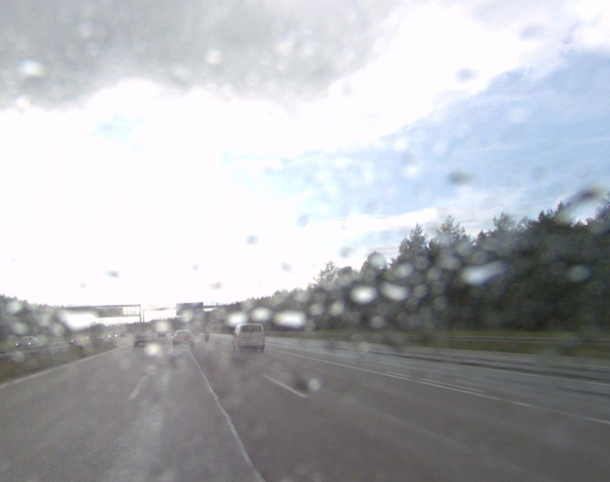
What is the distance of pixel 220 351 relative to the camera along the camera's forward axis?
33229 millimetres

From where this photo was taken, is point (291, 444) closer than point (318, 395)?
Yes

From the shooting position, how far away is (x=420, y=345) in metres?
41.0

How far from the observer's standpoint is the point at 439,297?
57.9 meters

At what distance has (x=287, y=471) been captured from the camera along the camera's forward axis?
221 inches

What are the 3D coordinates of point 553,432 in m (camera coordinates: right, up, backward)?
(3.33, -2.70, -8.42)

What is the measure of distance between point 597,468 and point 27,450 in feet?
21.2

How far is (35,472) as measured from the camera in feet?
16.9

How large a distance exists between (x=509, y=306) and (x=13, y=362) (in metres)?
39.9

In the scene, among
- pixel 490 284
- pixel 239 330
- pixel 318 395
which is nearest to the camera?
pixel 318 395

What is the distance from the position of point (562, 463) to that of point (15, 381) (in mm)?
14332

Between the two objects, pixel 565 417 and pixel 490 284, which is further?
pixel 490 284

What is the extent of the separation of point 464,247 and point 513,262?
7.79 meters

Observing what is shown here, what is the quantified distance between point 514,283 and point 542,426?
41782mm

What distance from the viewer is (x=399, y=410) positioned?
10.2 metres

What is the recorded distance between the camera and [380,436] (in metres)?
7.74

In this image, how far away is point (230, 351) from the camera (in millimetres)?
33198

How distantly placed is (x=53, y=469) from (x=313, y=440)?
3524mm

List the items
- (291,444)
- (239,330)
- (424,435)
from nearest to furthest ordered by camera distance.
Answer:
(291,444) < (424,435) < (239,330)

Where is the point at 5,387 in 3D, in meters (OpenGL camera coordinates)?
(-8.38, -3.97, -13.58)

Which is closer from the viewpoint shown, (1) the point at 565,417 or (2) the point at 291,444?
(2) the point at 291,444

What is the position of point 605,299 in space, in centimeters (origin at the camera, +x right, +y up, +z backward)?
(1951, -433, -4326)

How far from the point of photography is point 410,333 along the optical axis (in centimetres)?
5827
